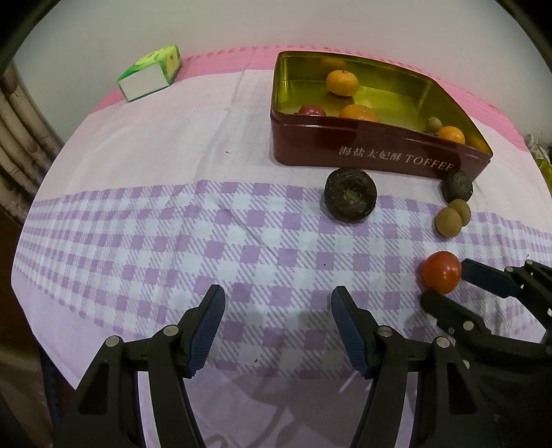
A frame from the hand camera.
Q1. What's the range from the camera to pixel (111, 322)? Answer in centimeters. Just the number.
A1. 12.5

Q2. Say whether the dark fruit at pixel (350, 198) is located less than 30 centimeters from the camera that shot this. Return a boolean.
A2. true

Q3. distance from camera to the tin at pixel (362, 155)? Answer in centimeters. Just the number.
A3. 15.7

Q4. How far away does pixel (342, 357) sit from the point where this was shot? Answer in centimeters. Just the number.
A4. 11.4

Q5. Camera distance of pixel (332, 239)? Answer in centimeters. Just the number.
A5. 14.6

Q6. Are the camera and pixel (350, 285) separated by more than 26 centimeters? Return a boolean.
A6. false

